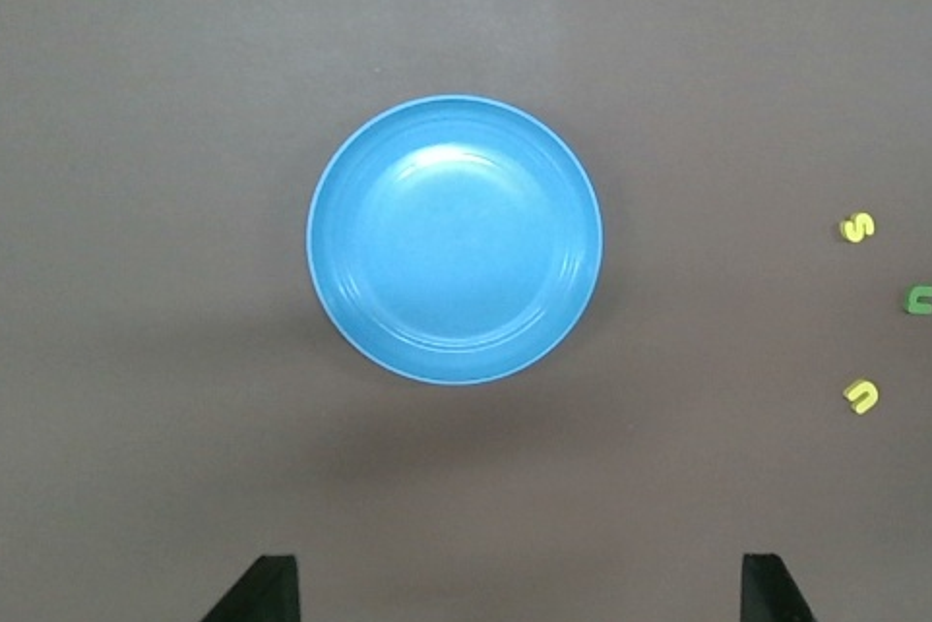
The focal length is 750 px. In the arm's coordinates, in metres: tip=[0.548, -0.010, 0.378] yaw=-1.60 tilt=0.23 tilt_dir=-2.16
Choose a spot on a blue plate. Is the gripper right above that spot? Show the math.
Blue plate: at (456, 241)
Spot straight below the gripper: (452, 267)
Offset right in the image: about 0.004 m
Offset up in the image: about 0.018 m
Image right, in the arm's axes = (cos(yaw), sin(yaw)) = (cos(-1.60), sin(-1.60)) = (-0.029, -1.000)
Image up, in the arm's axes = (-sin(yaw), cos(yaw)) = (1.000, -0.029)
Move = offset right * image right + offset up * image up = 0.004 * (-0.029, -1.000) + 0.018 * (1.000, -0.029) = (0.018, -0.005) m
Goal = tip + move = (0.548, -0.010) + (0.018, -0.005) = (0.566, -0.015) m
Distance to move = sqrt(0.018^2 + (-0.005)^2) = 0.019 m
Lined up (within 0.02 m)? 0.019 < 0.02, so yes
